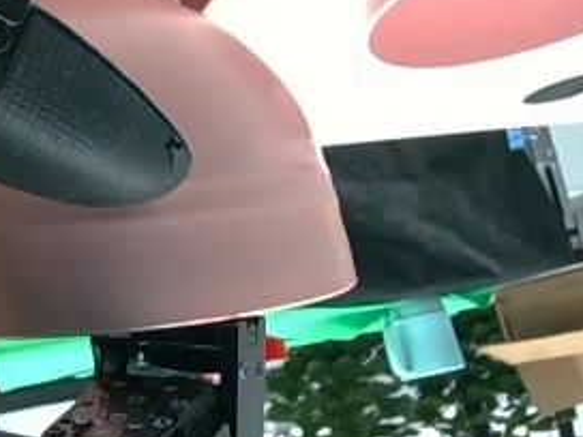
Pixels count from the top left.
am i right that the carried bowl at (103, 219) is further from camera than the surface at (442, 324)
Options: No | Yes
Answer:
No
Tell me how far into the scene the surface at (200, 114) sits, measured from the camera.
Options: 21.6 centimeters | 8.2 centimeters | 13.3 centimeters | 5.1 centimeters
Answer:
13.3 centimeters
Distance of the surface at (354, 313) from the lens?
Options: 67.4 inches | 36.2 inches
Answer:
36.2 inches
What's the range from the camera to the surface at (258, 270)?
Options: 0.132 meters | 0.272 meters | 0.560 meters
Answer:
0.132 meters
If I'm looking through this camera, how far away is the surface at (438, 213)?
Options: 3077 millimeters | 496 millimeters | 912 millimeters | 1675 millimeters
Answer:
912 millimeters
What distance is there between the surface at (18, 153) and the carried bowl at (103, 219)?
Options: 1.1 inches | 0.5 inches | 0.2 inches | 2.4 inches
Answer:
1.1 inches
